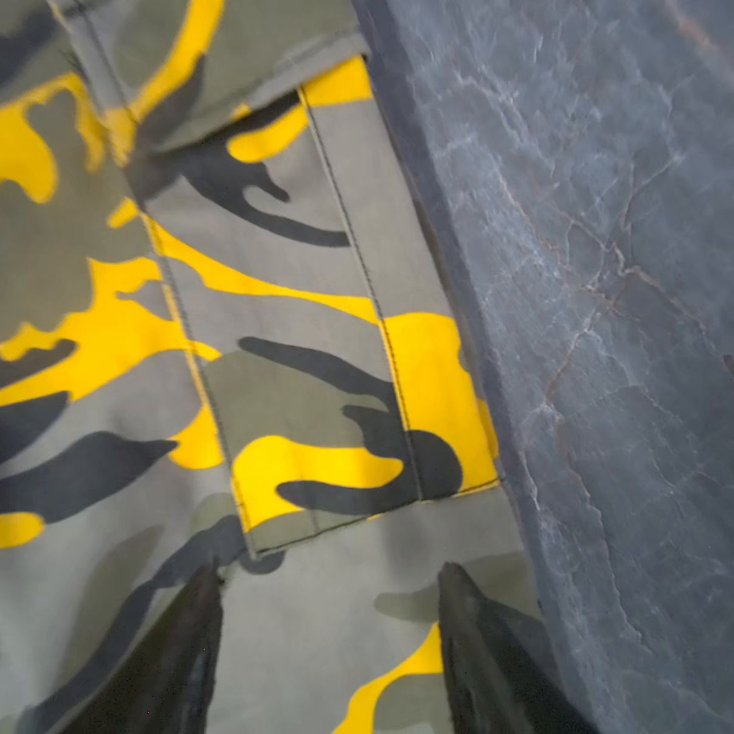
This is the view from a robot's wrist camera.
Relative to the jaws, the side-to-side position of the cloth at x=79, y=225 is 9cm to the left.
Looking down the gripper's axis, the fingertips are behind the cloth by 10cm.
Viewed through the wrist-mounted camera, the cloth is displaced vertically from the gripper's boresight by 6cm up.
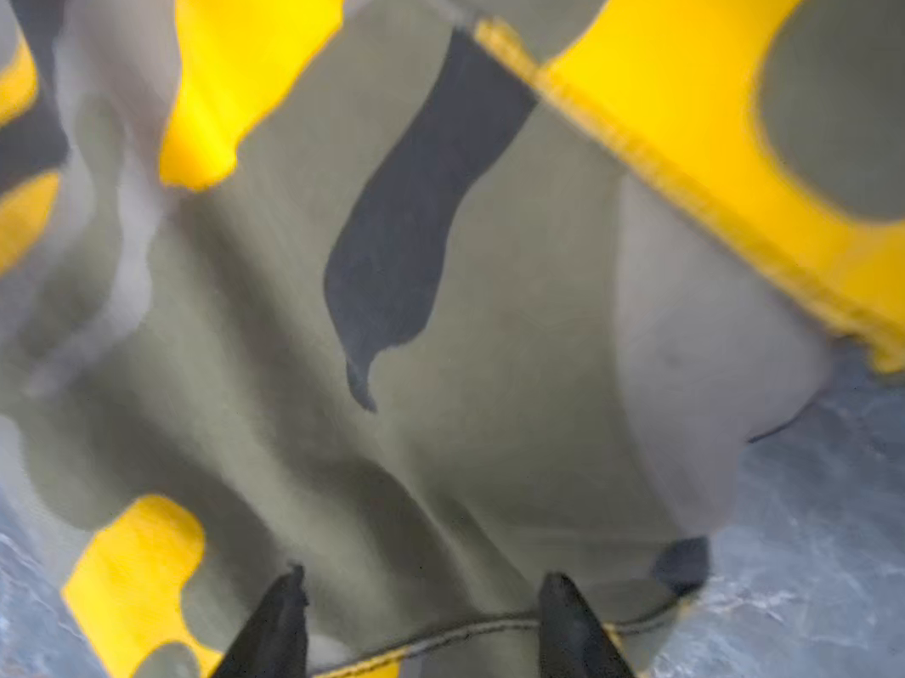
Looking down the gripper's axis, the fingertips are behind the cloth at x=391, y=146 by 7cm.
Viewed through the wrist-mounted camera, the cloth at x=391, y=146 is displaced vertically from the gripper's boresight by 5cm up.
